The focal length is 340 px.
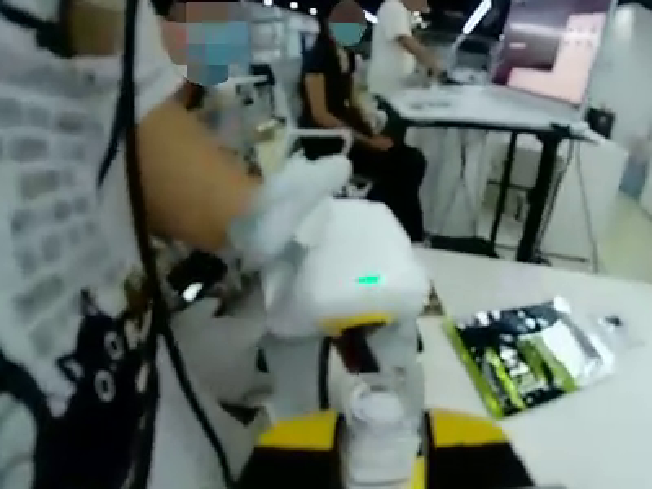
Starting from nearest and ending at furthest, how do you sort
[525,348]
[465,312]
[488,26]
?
[525,348] < [465,312] < [488,26]

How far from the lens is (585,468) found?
15.5 cm

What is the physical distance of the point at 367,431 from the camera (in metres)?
0.101

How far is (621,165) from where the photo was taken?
1309 mm

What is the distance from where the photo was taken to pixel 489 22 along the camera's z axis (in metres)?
3.107

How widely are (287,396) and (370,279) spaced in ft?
0.289

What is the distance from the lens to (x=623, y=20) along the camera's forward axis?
1991 mm

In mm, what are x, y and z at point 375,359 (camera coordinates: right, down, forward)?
(26, 64, 180)

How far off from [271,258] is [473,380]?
8.13 inches

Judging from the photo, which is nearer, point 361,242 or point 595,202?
point 361,242

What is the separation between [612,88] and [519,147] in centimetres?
251.5

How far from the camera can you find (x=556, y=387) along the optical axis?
0.225 metres

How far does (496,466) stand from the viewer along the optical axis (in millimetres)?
60

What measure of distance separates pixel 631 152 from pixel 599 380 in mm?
3796

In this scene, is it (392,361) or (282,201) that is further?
(392,361)

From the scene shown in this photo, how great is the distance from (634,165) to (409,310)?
3.962 meters

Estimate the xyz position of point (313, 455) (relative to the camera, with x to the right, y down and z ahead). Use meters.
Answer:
(-0.005, 0.055, 0.078)

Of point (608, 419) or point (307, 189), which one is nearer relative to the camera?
point (307, 189)

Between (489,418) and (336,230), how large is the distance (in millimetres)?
199

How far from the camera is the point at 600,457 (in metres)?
0.158

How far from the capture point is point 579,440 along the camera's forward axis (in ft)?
0.581

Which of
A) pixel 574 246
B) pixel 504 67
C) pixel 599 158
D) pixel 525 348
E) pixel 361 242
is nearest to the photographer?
pixel 361 242

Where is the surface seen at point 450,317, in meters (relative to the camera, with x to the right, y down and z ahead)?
(0.123, 0.072, 0.318)
